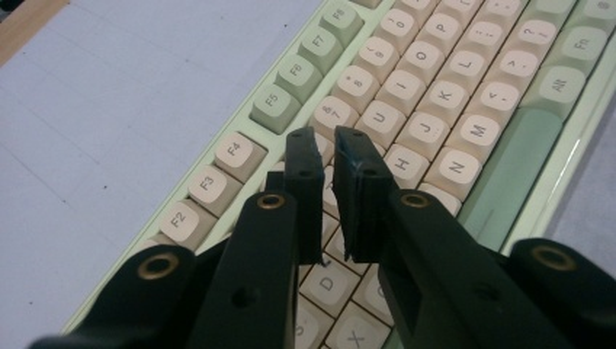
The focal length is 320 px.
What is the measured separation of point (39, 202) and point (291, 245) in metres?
0.214

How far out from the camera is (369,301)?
0.113 m

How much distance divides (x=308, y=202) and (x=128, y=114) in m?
0.183

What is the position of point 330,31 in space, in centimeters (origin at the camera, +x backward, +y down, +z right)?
(-15.6, -7.2, 1.1)

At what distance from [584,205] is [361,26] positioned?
133 mm

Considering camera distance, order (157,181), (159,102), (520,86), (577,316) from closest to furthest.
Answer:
(577,316)
(520,86)
(157,181)
(159,102)

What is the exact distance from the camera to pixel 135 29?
0.797 ft

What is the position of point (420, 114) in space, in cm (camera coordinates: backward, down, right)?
(-13.7, -2.6, 4.9)

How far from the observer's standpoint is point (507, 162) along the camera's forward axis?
0.124 metres

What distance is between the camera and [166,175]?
0.187m

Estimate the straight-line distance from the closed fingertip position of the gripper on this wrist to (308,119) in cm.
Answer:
4.4

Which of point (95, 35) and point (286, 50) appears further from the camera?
point (95, 35)

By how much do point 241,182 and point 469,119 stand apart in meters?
0.102

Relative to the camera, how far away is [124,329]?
48mm

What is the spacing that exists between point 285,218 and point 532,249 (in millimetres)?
52

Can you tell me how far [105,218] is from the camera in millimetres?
185

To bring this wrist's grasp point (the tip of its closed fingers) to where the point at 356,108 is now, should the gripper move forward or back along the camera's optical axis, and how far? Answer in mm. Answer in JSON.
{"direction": "forward", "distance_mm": 35}

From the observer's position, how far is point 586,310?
0.166ft

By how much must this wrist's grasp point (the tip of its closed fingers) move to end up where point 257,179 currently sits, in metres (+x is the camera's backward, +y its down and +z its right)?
(-0.033, 0.007, -0.027)

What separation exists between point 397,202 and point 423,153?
63 millimetres

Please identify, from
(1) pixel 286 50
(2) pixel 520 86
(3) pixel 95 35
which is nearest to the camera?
(2) pixel 520 86

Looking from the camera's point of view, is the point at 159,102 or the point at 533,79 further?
the point at 159,102

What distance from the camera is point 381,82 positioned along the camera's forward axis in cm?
14.6

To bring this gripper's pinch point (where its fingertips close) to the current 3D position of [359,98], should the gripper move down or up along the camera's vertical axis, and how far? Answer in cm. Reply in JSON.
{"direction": "up", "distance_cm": 3.0}

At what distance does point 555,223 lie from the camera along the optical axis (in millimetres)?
138

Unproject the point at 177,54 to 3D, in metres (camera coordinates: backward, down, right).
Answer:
(-0.224, -0.086, -0.093)

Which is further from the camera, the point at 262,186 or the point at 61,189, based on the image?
the point at 61,189
